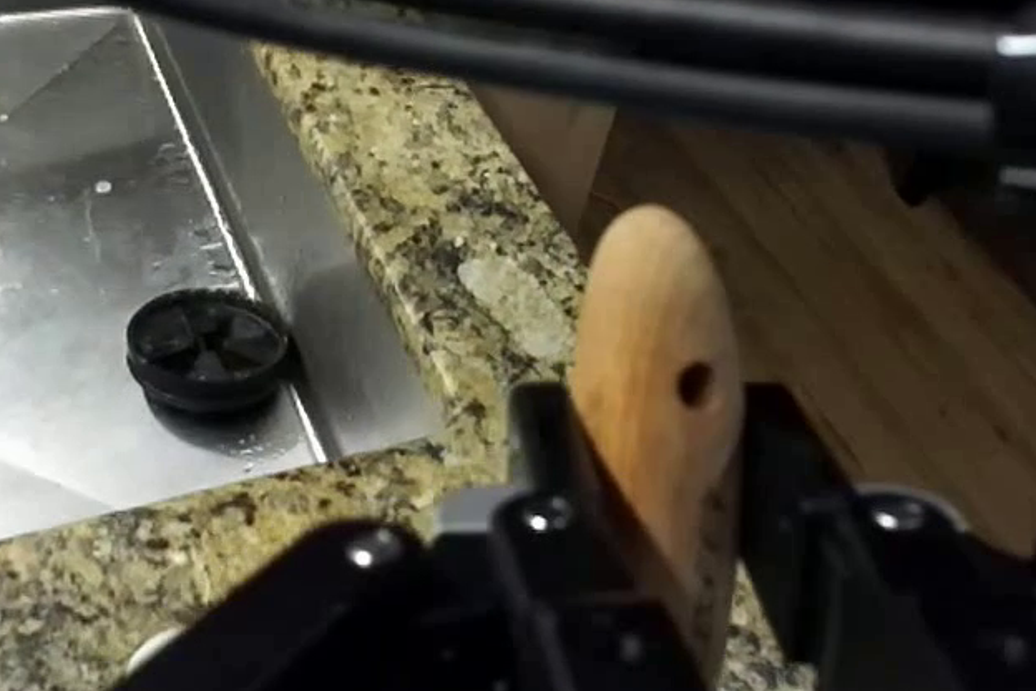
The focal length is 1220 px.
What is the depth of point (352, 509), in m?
0.43
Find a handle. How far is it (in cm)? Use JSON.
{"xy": [658, 369], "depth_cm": 15.3}
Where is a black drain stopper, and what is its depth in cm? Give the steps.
Pixel: (208, 344)
Opposite edges: (127, 352), (289, 352)
Span in the image = 289 − 127 = 162 px
Real span ≈ 8.4 cm
Distance from the camera = focal length × real span / span in the image = 1220 × 8.4 / 162 = 63.3 cm
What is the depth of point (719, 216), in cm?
195.5
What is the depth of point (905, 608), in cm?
11.1
